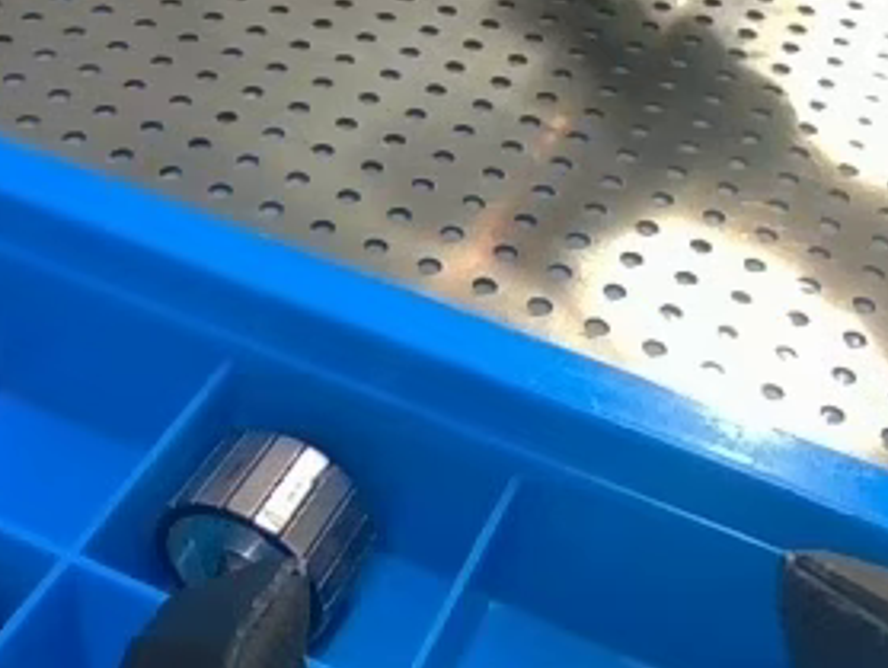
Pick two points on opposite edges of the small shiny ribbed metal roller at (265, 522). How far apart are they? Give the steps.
Actual size ≈ 3.4 cm
Edge pixels: (186, 486), (358, 564)
Apparent size = √((358 - 186)² + (564 - 486)²) = 189 px
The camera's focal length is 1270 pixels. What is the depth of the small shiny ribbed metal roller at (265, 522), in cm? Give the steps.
Distance from the camera = focal length · actual size / apparent size = 1270 · 3.4 / 189 = 22.8 cm
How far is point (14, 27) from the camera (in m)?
0.370
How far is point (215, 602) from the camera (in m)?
0.095
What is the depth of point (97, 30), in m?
0.374
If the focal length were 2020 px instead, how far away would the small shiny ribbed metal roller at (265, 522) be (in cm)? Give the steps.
Distance from the camera = focal length · actual size / apparent size = 2020 · 3.4 / 189 = 36.3 cm
